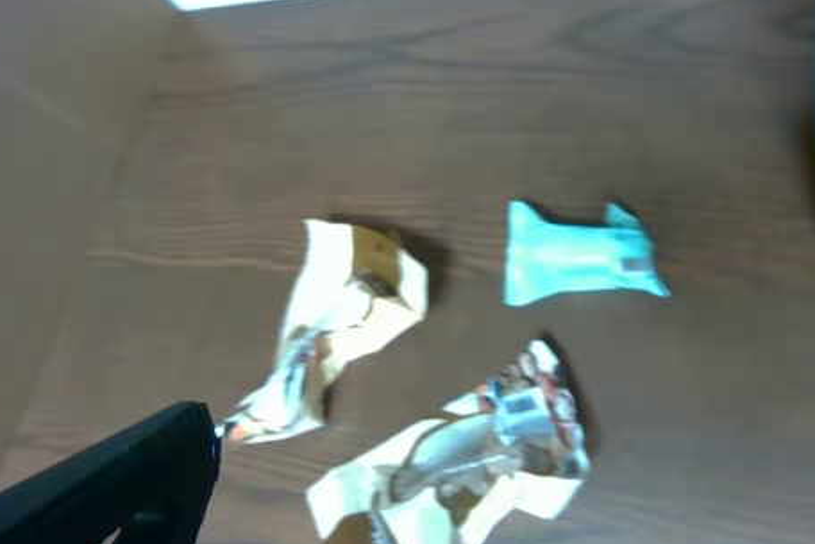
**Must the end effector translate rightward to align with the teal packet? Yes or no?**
Yes

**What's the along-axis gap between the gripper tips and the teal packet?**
32.1 cm

